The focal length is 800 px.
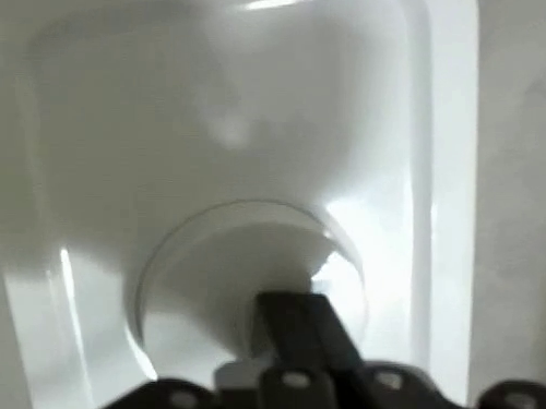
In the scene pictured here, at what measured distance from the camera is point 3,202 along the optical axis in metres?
0.162

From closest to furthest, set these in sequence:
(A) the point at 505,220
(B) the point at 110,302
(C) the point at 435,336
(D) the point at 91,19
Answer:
(D) the point at 91,19, (B) the point at 110,302, (C) the point at 435,336, (A) the point at 505,220

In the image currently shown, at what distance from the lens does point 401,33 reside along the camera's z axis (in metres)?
0.174

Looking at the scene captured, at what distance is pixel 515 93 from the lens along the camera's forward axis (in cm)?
36.6

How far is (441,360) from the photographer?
0.199 metres

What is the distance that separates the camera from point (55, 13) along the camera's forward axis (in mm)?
152

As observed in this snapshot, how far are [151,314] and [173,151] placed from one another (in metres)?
0.036

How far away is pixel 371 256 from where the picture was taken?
18.8 cm

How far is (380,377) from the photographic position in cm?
12.9

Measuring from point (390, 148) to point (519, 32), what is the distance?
0.655 feet

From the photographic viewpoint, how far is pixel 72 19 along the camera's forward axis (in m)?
0.154

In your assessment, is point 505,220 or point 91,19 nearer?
point 91,19

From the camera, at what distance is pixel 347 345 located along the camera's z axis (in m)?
0.143

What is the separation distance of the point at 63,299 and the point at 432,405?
0.087 m

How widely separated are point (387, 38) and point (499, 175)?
0.721 ft

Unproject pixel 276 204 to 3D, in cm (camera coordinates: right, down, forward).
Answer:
(0.0, 0.0, 17.8)

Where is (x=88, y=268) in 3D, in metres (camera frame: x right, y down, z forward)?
(-0.041, 0.014, 0.173)

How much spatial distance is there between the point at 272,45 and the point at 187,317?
0.196ft

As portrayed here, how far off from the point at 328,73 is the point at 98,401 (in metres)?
0.091

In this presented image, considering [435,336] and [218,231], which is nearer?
[218,231]

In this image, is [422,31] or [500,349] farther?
[500,349]

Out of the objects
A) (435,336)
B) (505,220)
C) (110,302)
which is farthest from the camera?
(505,220)

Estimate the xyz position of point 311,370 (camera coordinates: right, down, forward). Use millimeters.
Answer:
(6, 27, 129)
